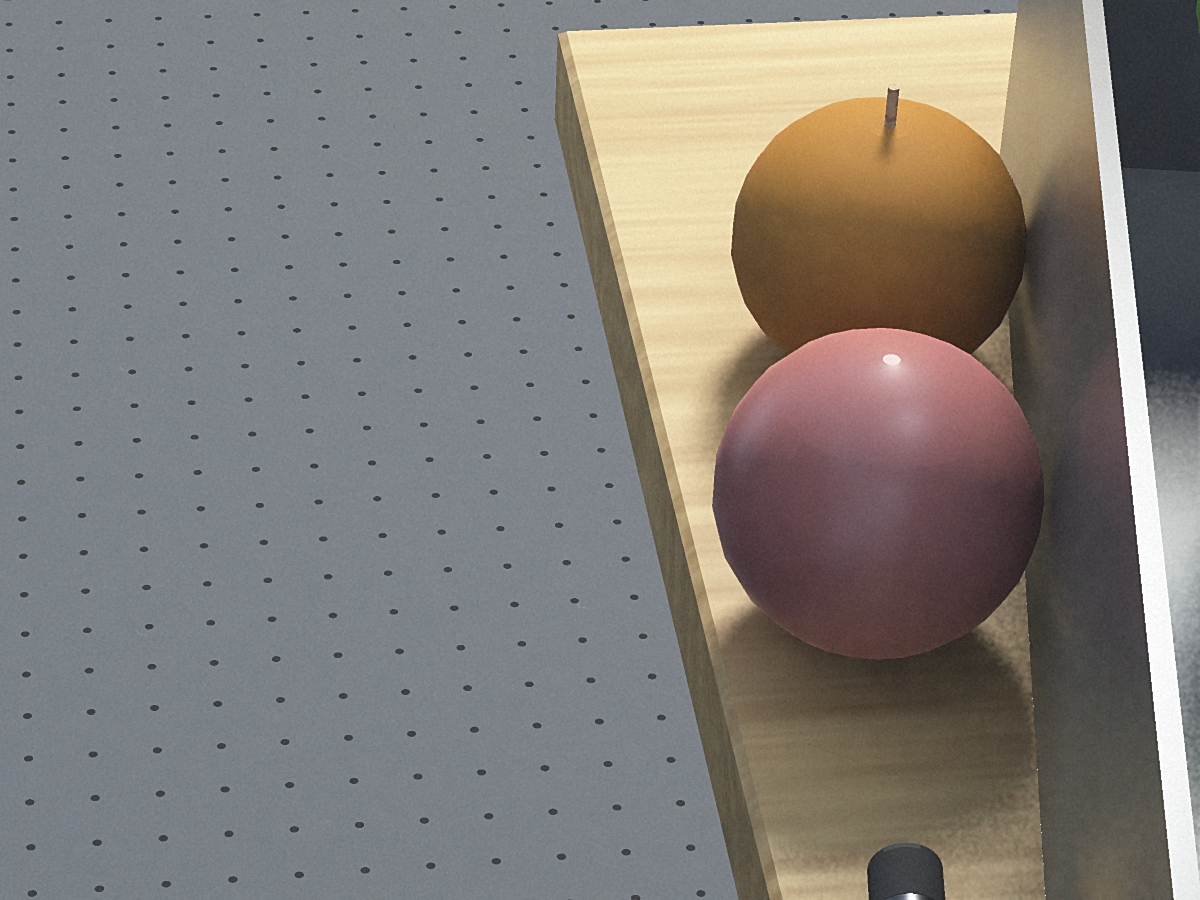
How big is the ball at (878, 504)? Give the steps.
Physical span ≈ 6.6 cm
Endpoints: (878, 328), (878, 658)
Apparent span = 658 - 328 = 330 px
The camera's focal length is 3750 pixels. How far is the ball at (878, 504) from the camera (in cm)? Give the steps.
Distance = focal length * physical span / apparent span = 3750 * 6.6 / 330 = 75.0 cm
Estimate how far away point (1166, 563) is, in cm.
79.1
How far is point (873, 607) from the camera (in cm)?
73.2
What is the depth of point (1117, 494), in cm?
63.9
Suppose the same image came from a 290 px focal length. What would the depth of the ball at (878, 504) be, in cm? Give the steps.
Distance = focal length * physical span / apparent span = 290 * 6.6 / 330 = 5.8 cm
